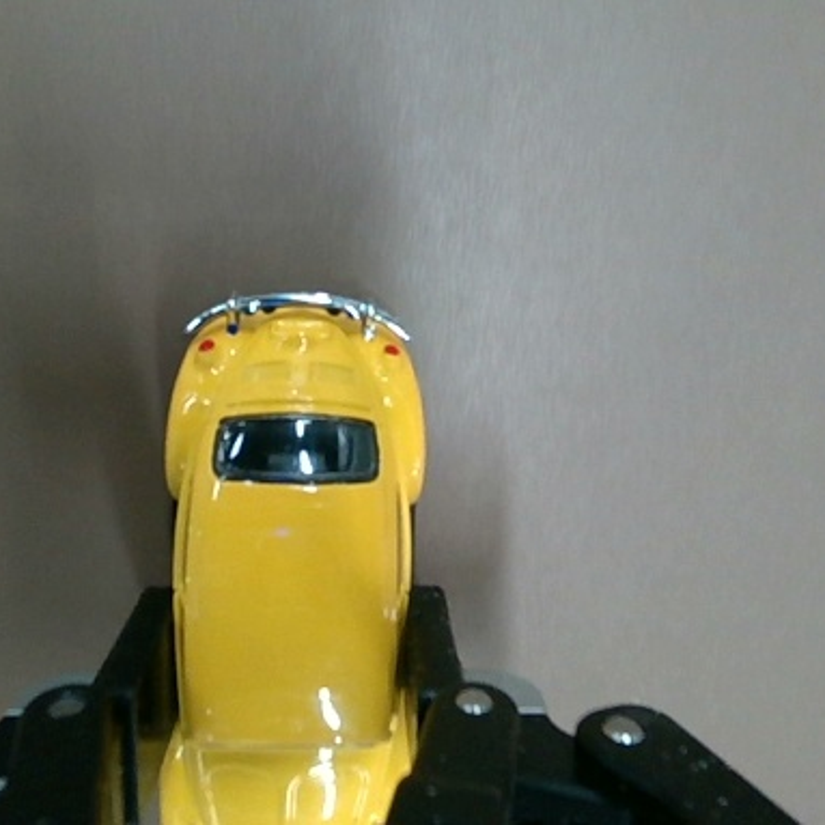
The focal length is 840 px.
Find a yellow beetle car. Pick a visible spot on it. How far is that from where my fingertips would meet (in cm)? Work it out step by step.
Where the fingertips would meet: pixel (290, 633), depth: about 16.4 cm
Yellow beetle car: pixel (296, 446), depth: about 13.4 cm
Forward = object depth - fingertip depth = 13.4 - 16.4 = -3.0 cm
Right of the fingertips: about 0.3 cm
Down from the fingertips: about -4.1 cm
Distance = sqrt(forward^2 + right^2 + down^2) = sqrt((-3.0)^2 + 0.3^2 + (-4.1)^2) = 5.1 cm
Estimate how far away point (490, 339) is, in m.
0.161
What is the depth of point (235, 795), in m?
0.127
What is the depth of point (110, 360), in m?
0.158
